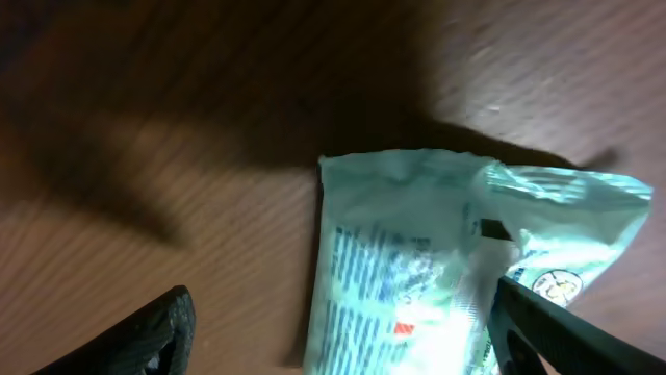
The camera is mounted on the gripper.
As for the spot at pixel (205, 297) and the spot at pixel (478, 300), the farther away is the spot at pixel (205, 297).
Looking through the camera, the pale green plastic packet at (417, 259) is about 8.4 cm away.
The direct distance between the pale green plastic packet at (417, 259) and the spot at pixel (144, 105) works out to 7.5 cm.
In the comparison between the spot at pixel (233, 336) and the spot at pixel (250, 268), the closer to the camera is the spot at pixel (250, 268).
